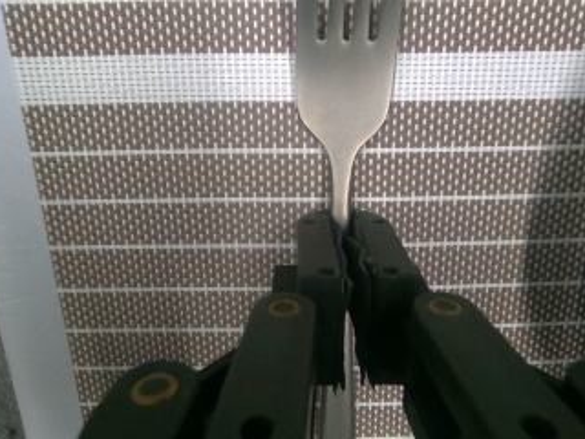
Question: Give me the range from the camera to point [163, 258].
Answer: 4.4 inches

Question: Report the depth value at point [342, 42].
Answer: 3.6 inches

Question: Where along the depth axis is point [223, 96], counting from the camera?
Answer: 3.9 inches

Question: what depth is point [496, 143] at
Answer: 3.9 inches

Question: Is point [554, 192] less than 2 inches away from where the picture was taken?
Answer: no

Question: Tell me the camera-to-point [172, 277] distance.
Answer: 4.4 inches

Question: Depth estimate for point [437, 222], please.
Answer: 4.2 inches

